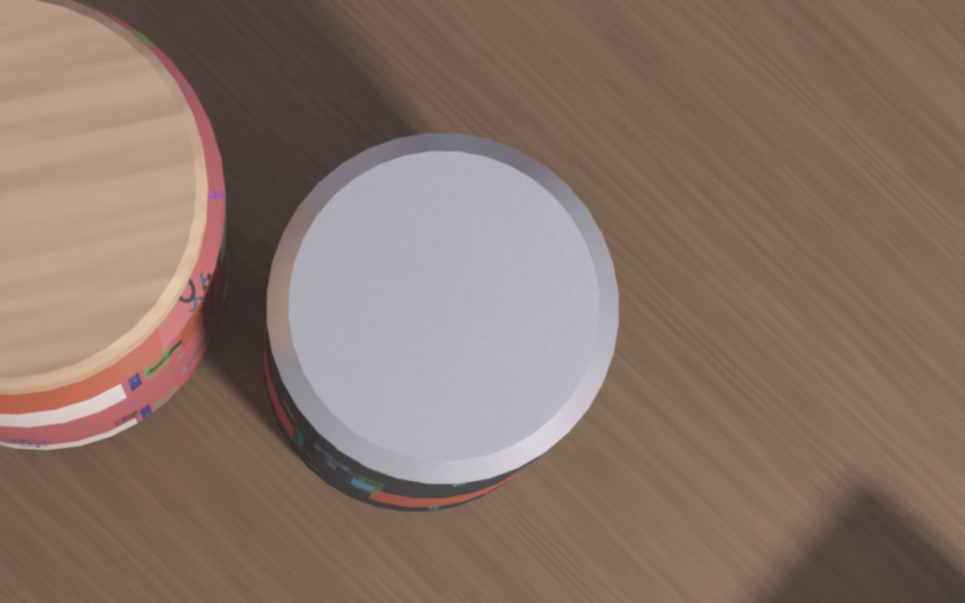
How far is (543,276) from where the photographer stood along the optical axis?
68.2 centimetres

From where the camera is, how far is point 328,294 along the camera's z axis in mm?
679

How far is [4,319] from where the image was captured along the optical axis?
666 millimetres

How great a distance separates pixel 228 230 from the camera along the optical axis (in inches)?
31.58

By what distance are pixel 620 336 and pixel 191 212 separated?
0.161m

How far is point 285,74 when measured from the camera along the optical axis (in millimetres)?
806

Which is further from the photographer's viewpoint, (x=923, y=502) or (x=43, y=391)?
(x=923, y=502)

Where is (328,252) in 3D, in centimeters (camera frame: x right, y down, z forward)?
(-2.9, -0.9, 68.0)

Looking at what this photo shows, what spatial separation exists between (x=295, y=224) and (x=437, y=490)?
0.061m

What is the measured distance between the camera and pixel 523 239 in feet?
2.240

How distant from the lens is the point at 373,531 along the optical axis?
2.616ft

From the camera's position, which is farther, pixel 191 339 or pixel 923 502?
pixel 923 502

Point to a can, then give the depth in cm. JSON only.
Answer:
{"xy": [436, 320], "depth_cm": 68.0}

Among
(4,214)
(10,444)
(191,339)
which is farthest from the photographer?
(10,444)

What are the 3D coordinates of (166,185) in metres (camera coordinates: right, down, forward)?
(-0.058, -0.021, 0.670)

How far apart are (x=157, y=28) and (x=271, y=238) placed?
0.173 feet

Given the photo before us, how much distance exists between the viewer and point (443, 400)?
0.679 meters

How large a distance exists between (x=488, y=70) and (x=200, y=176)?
150 mm
